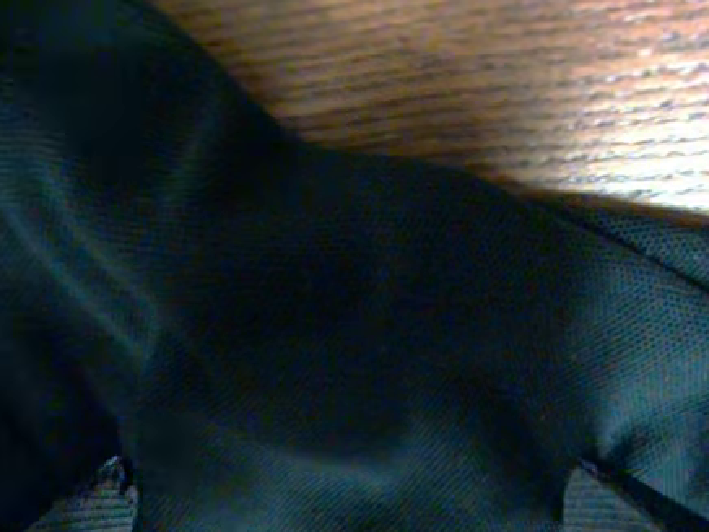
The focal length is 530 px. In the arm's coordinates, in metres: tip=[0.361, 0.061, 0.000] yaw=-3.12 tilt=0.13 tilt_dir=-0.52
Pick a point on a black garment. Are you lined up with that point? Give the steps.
Black garment: pixel (353, 339)
Where the gripper would land: (345, 484)
Offset right in the image ≈ 0.002 m
Offset up in the image ≈ 0.027 m
Image right, in the arm's axes = (cos(yaw), sin(yaw)) = (cos(-3.12), sin(-3.12)) = (-1.000, -0.022)
Image up, in the arm's axes = (-sin(yaw), cos(yaw)) = (0.022, -1.000)
Move = offset right × image right + offset up × image up = 0.002 × (-1.000, -0.022) + 0.027 × (0.022, -1.000) = (-0.001, -0.027) m
Goal = tip + move = (0.361, 0.061) + (-0.001, -0.027) = (0.360, 0.034) m
Distance to move = √((-0.001)² + (-0.027)²) = 0.027 m
Lined up (within 0.02 m)? 0.027 ≥ 0.02, so no
